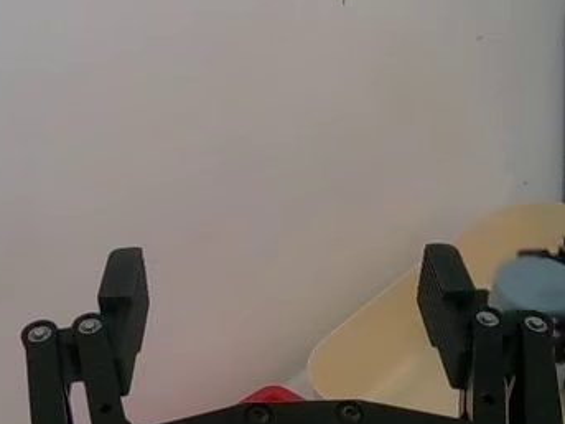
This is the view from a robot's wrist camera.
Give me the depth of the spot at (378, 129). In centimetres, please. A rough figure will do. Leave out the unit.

61

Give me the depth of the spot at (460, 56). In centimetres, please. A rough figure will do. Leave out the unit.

67

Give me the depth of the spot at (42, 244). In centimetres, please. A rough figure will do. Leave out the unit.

39

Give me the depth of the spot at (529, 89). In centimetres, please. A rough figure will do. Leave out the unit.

80

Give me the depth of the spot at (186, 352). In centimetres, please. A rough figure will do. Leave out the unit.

50

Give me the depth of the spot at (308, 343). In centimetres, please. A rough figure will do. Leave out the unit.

61

